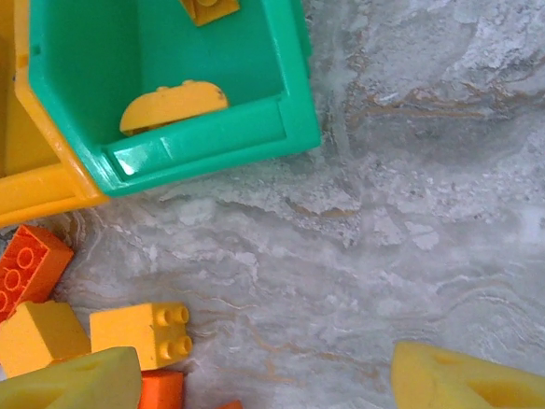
Would turning the camera to the right make the yellow-orange bin @ [24, 175] drift toward the edge of the frame?
yes

With the gripper at the image centre, which of its sides is more likely to bump the yellow-orange bin @ [24, 175], right or left?
left

